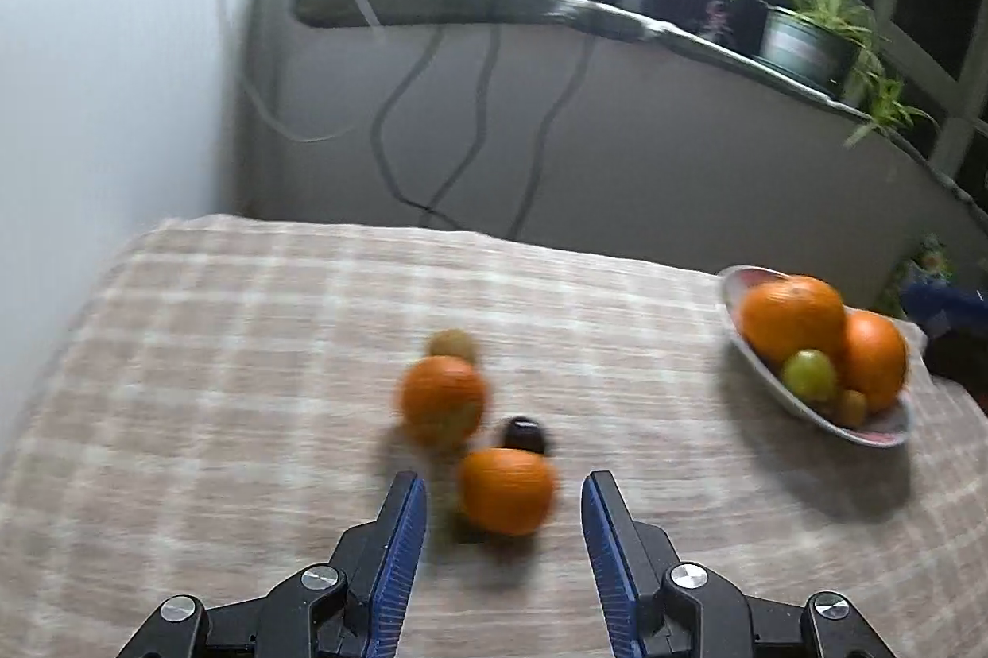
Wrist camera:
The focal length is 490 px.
Does the small orange fruit @ column 506, row 485 measure less than 3.2 inches from side to side?
=> yep
Which of the small orange fruit @ column 506, row 485 and the bowl is at the greater distance from the camera? Answer in a sentence.
=> Ranking the small orange fruit @ column 506, row 485 and the bowl by depth, the farther comes out as the bowl.
Next, the distance between the bowl @ column 886, row 427 and the small orange fruit @ column 506, row 485. Round it. Answer in a sentence.
=> The straight-line distance between the bowl @ column 886, row 427 and the small orange fruit @ column 506, row 485 is 10 inches.
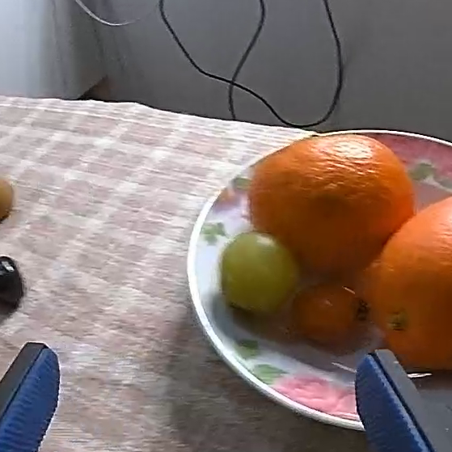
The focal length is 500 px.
Does the green grape measure less than 2 inches from side to side?
=> yep
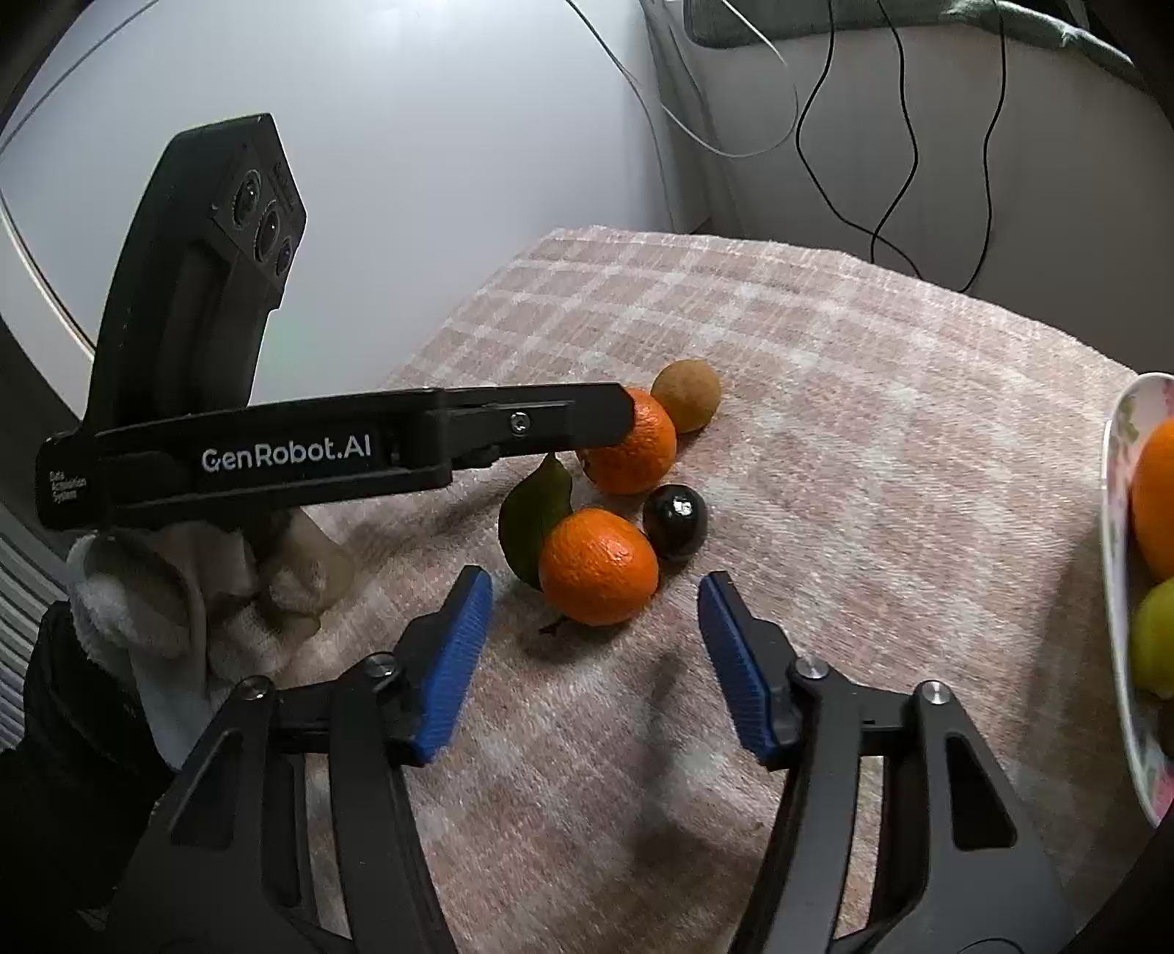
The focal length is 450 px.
Does the dark glossy fruit @ column 674, row 511 measure less than 0.3 inches from side to side?
=> nope
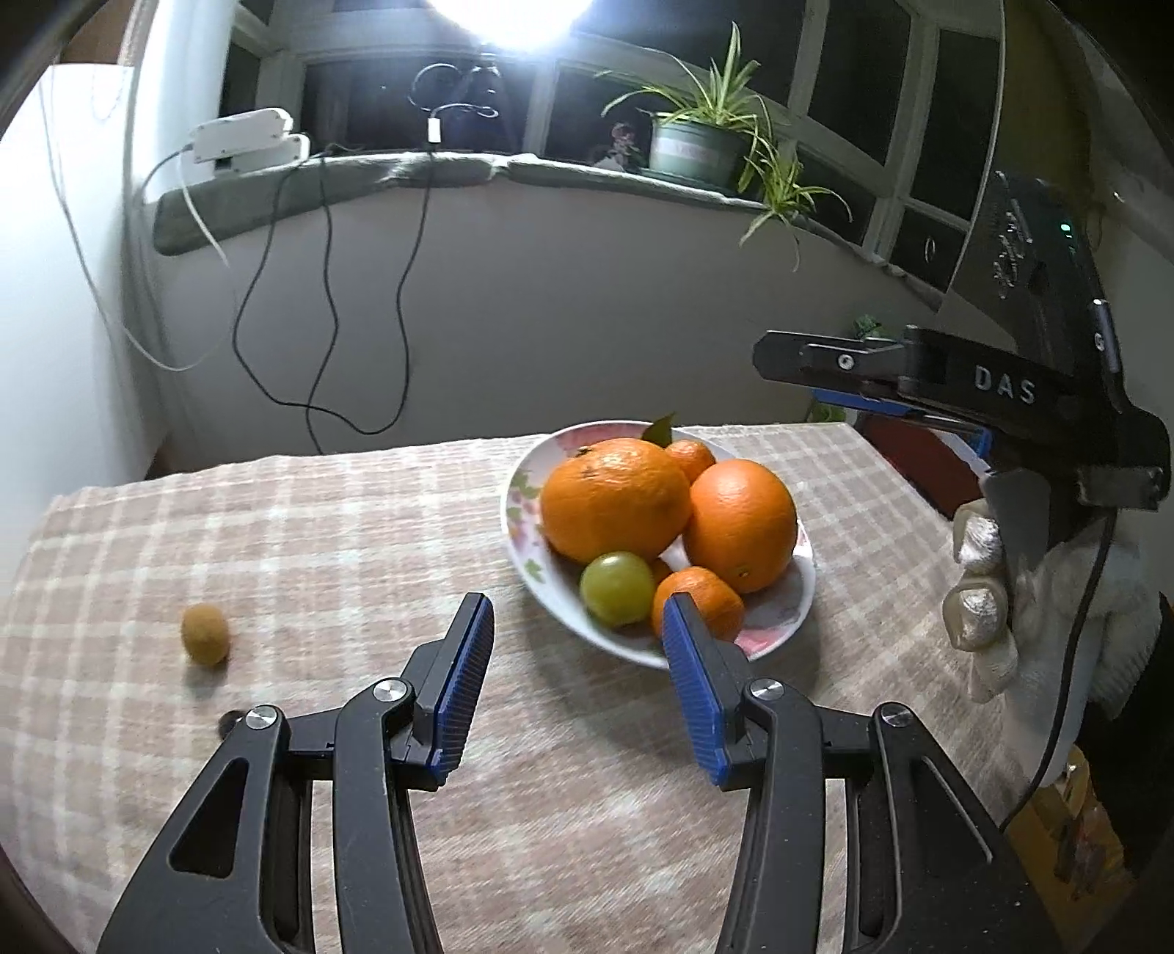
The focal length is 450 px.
Does the green fruit @ column 617, row 588 measure less than 3 inches from side to side?
=> yep
